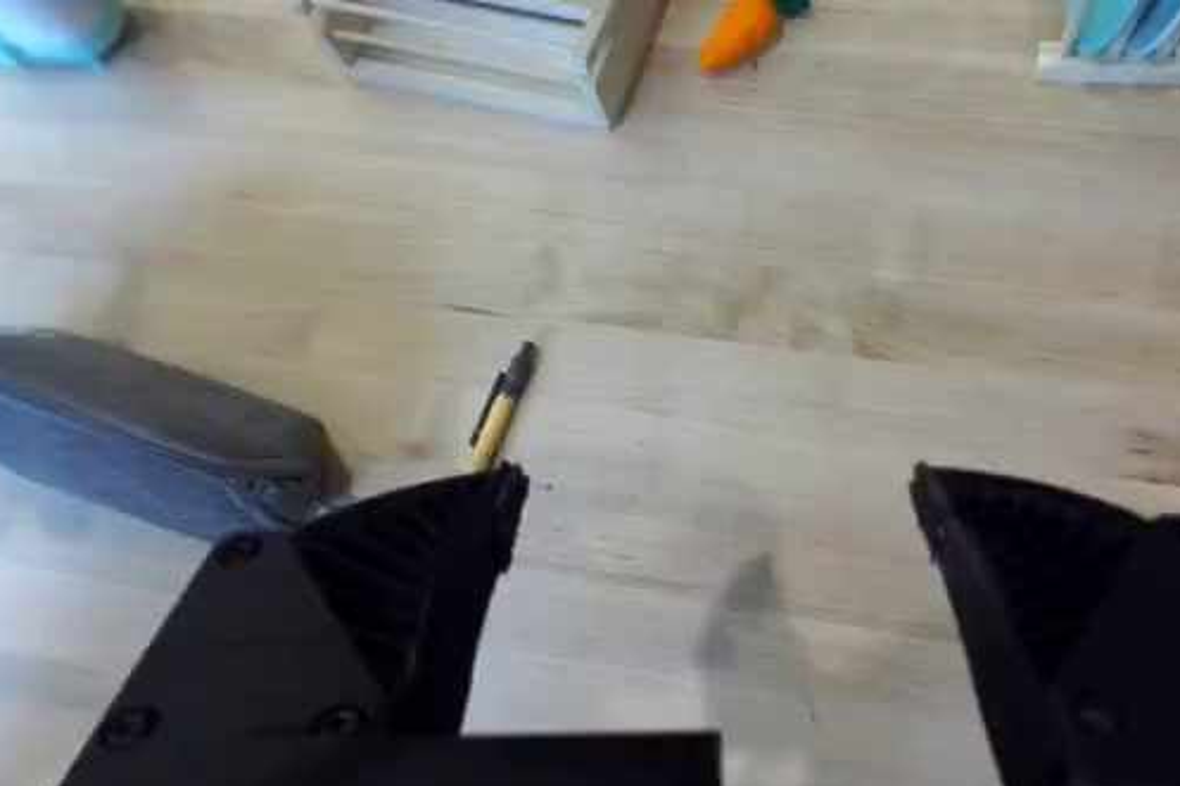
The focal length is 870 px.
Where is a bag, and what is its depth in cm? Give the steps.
Location: (112, 426)
Endpoints: (109, 505), (159, 364)
Size in the image = √((159 − 109)² + (505 − 364)²) = 150 px
Actual size ≈ 7.8 cm
Distance = focal length × actual size / size in the image = 870 × 7.8 / 150 = 45.2 cm
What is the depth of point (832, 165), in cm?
49.7
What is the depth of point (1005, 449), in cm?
43.9
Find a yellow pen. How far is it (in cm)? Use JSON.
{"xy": [514, 378], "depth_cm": 47.4}
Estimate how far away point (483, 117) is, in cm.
53.4
